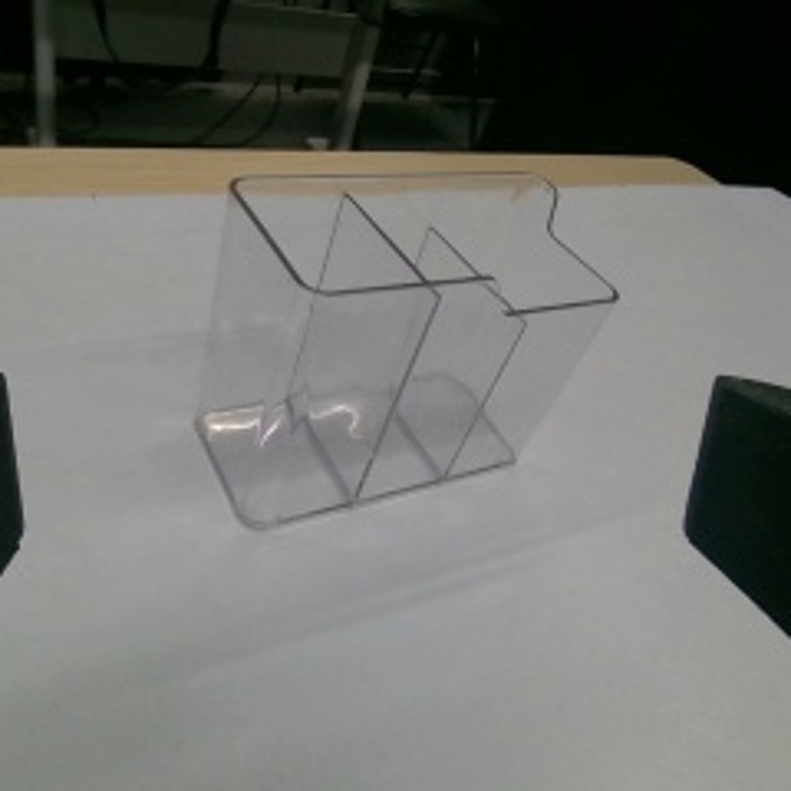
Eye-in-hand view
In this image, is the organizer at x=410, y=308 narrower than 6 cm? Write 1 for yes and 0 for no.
0

